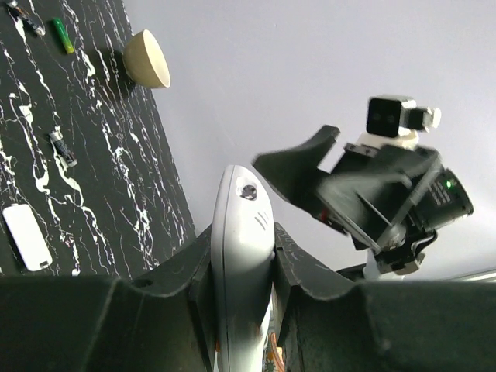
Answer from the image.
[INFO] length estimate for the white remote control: 0.062 m
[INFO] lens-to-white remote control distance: 0.268 m
